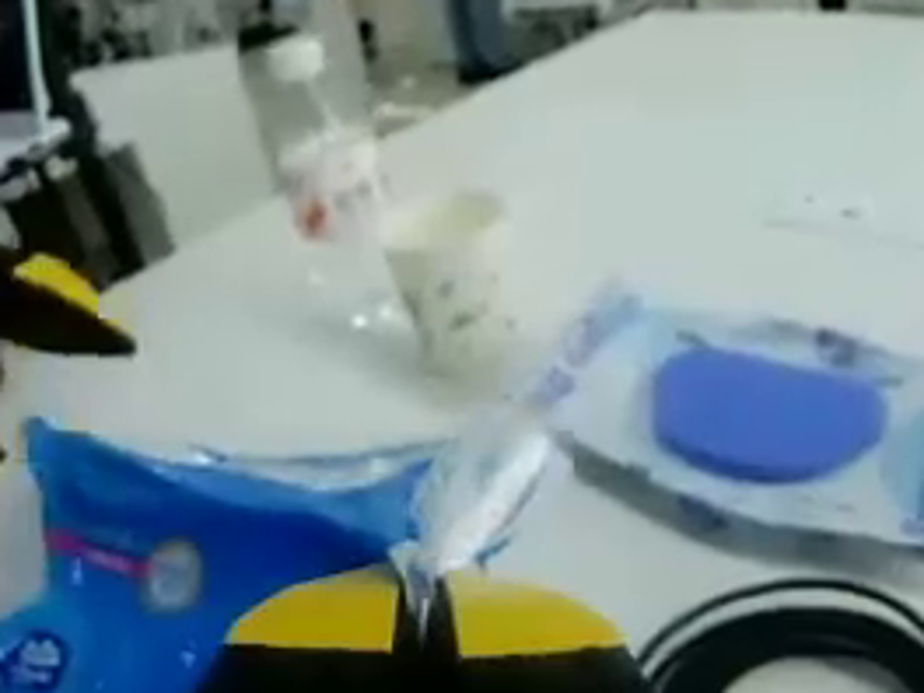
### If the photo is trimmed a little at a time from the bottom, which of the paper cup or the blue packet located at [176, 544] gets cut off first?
The blue packet.

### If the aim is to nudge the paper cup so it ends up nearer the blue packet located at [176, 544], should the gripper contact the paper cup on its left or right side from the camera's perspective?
Right.

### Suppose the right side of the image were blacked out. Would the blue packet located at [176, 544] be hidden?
No.

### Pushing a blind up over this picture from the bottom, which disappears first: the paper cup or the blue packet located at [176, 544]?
The blue packet.

